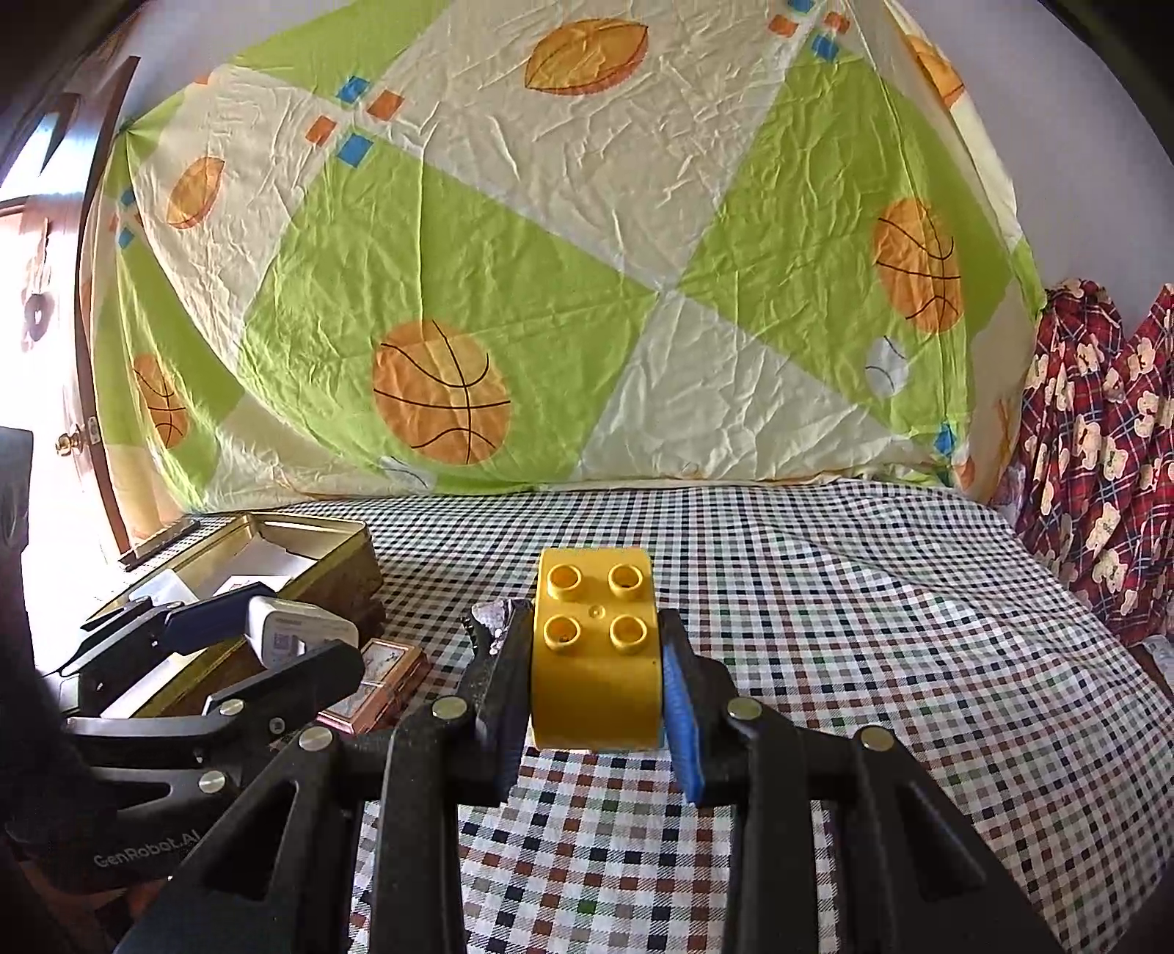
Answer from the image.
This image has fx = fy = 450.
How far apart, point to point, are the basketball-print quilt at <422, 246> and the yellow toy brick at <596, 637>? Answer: I get 441 mm.
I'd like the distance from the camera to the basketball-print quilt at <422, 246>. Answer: Roughly 382 mm from the viewpoint.
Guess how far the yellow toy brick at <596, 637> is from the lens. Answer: 104 mm or so.
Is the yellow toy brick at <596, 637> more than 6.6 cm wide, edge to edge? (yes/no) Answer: no
